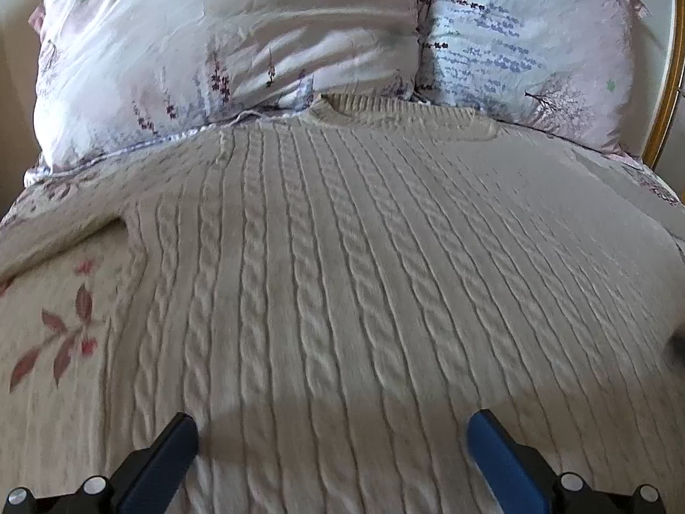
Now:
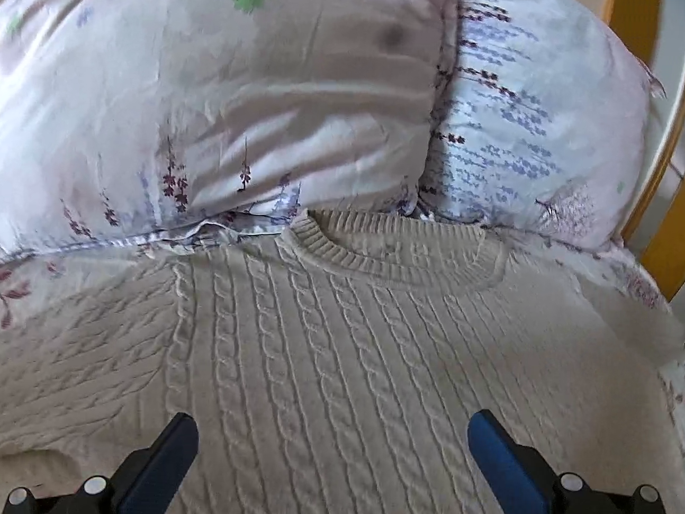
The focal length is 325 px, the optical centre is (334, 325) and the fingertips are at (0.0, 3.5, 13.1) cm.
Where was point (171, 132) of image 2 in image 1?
[215, 47]
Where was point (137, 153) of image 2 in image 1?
[191, 63]
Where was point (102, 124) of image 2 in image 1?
[165, 47]
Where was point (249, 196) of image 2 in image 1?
[276, 89]
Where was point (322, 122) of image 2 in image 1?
[325, 34]
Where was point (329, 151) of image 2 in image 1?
[331, 51]
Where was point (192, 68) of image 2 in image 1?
[227, 6]
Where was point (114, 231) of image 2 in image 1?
[173, 123]
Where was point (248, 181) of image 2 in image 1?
[274, 75]
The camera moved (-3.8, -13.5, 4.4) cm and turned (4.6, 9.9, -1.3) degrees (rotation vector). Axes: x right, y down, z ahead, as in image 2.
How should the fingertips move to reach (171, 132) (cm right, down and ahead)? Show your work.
Match in image 1: (215, 47)
Lens distortion: too large to triangulate
Depth ≈ 18.3 cm
Right of the camera ≈ -11.8 cm
Down from the camera ≈ -14.0 cm
From the fingertips = (right, down, depth) - fingertips = (-11.8, -14.0, 18.3) - (0.0, 3.5, 13.1) = (-11.8, -17.5, 5.2) cm
If I closed now, would that point be between the fingertips? no
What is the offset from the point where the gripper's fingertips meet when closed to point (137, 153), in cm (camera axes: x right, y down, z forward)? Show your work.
Match in image 1: (191, 63)
Lens distortion: too large to triangulate
Depth ≈ 18.3 cm
Right of the camera ≈ -14.6 cm
Down from the camera ≈ -12.7 cm
From the fingertips = (right, down, depth) - fingertips = (-14.6, -12.7, 18.3) - (0.0, 3.5, 13.1) = (-14.6, -16.2, 5.2) cm
If I closed now, would that point be between the fingertips? no
